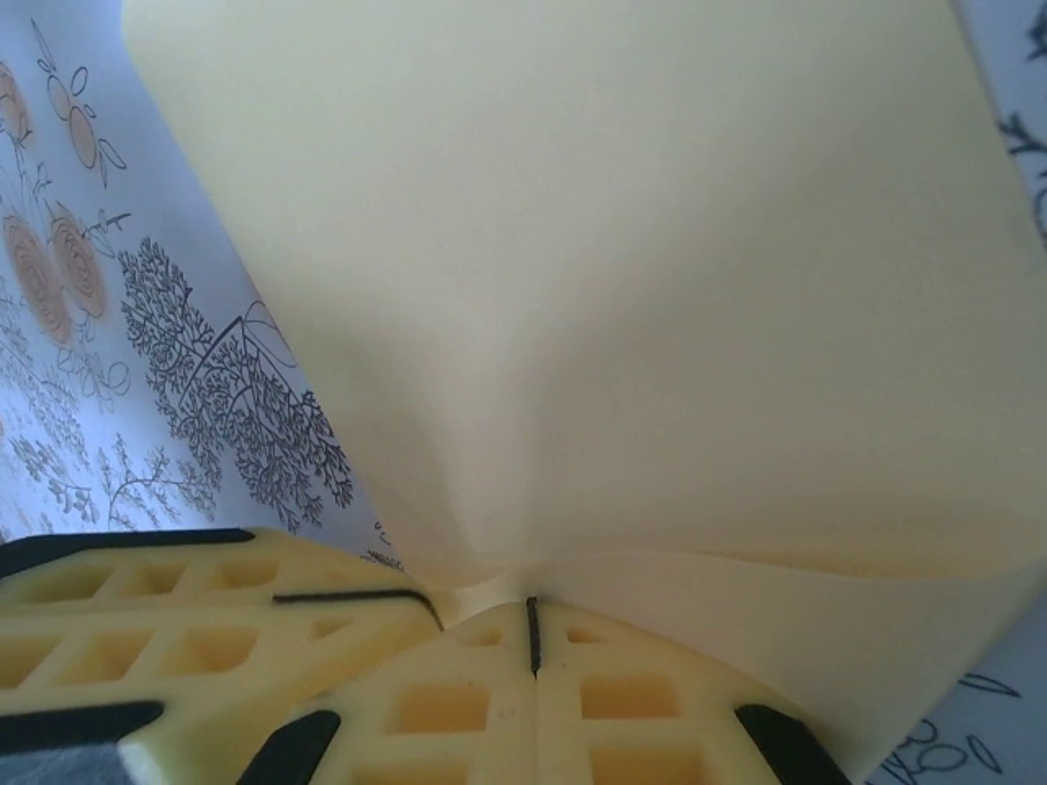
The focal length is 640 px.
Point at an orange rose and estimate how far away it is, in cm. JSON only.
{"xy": [41, 290], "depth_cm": 19.1}
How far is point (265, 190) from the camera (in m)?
0.099
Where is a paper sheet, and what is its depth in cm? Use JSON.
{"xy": [666, 278], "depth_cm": 6.2}
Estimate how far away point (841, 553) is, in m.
0.060
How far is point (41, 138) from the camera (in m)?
0.149
